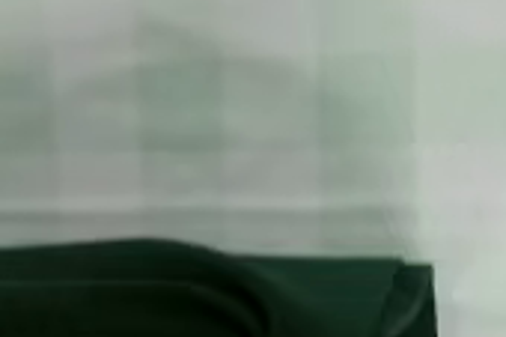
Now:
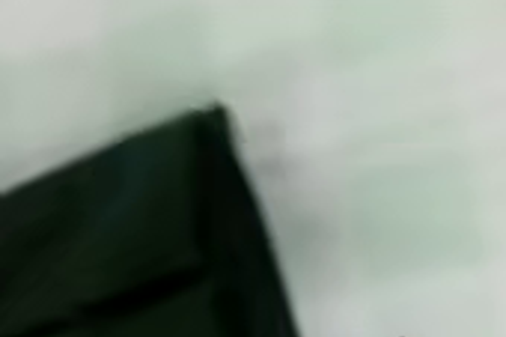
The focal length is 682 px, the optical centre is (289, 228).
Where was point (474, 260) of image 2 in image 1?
out of view
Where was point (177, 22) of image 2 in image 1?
[387, 69]
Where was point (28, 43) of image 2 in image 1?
[243, 47]
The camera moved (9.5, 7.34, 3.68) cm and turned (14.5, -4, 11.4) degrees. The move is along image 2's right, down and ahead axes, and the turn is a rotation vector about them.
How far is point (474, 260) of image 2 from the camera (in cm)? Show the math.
In image 1: out of view, so can't triangulate
Estimated depth ≈ 22.1 cm
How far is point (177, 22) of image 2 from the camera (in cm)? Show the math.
In image 1: (387, 69)
Lens distortion: small
Corrected for the turn = (387, 69) rotated by (-14.5, 4, -11.4) degrees = (416, 222)
Shift in x = 416 - 177 = 239 px
Pixels from centre = 416 - 289 = 127 px
Depth = (focal length * move right - pixels from centre * move ahead) / shift = (682 * 9.5 - 127 * 3.68) / 239 = (6479 - 467.36) / 239 = 6011.64 / 239 = 25.2 cm
